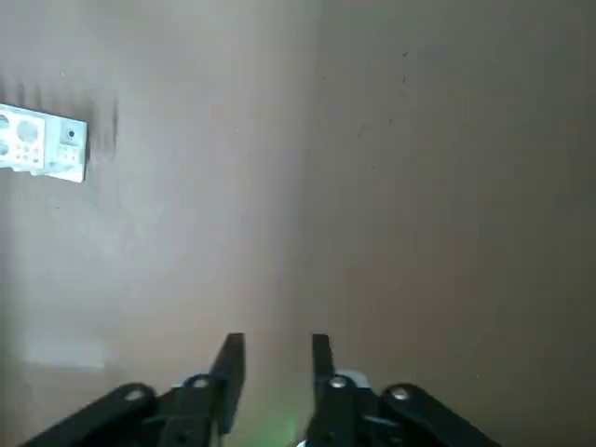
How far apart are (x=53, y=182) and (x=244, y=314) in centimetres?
39.4

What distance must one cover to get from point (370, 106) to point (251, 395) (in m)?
0.547

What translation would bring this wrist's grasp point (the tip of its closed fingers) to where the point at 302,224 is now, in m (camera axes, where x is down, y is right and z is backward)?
(-0.055, 0.013, -0.434)

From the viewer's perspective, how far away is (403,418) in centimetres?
9.5

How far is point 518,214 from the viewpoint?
22.07 inches

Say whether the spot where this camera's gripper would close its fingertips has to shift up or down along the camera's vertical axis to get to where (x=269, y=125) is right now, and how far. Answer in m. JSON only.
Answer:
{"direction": "up", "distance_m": 0.210}

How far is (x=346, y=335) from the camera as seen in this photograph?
0.627 meters

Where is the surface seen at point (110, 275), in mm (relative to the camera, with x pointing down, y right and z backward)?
(89, -334, -635)

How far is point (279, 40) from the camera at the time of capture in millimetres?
532

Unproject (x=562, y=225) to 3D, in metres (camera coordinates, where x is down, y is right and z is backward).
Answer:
(0.001, 0.412, -0.559)

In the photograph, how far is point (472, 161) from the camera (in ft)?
1.799

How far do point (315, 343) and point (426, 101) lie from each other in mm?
465

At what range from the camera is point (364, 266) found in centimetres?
59.7

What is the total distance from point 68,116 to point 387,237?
554 mm

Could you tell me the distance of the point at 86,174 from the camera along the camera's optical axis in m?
0.599

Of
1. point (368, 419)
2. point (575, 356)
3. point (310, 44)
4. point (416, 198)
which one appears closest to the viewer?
point (368, 419)

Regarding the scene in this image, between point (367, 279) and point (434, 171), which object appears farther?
point (367, 279)

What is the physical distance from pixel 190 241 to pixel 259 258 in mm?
121

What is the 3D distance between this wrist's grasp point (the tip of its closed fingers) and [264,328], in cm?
49.9

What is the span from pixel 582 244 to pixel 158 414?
0.671 m

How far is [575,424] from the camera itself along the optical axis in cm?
63.1

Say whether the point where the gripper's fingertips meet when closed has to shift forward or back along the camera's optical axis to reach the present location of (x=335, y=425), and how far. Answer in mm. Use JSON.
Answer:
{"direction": "back", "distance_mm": 74}

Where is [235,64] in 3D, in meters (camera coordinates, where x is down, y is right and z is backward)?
(-0.243, -0.097, -0.544)

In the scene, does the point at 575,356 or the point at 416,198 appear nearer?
the point at 416,198

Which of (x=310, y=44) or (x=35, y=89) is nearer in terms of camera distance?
(x=310, y=44)

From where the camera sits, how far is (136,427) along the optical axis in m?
0.097

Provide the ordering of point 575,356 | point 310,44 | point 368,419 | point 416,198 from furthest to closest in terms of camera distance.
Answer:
point 575,356
point 416,198
point 310,44
point 368,419
